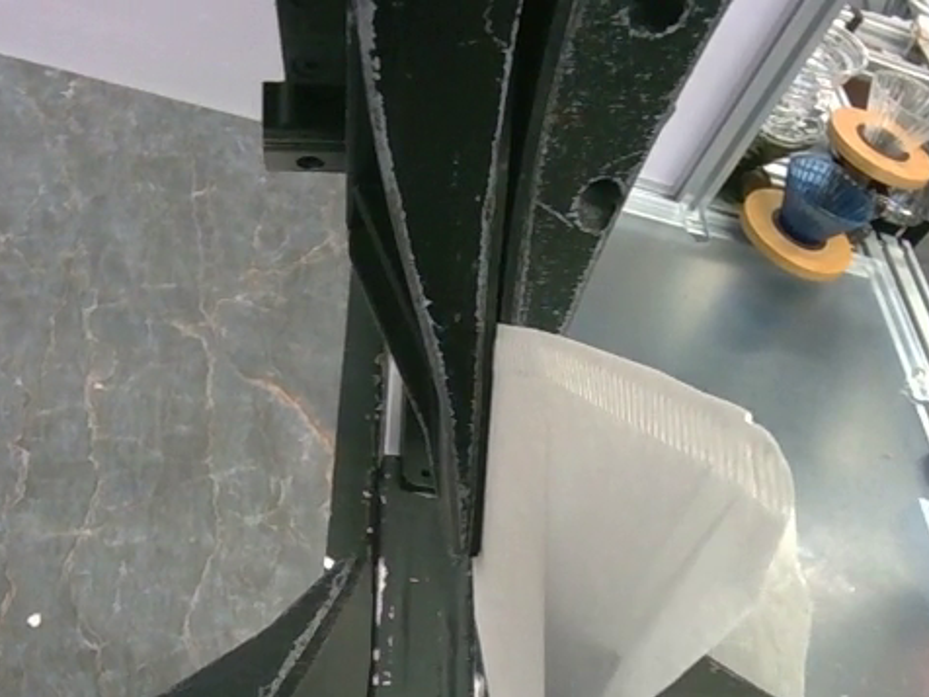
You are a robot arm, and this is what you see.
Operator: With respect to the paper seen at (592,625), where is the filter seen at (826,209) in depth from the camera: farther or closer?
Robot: Farther.
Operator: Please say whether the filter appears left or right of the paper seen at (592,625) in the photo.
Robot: Right.
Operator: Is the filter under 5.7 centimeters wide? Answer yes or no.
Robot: No.
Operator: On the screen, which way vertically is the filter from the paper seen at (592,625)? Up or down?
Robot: Up.
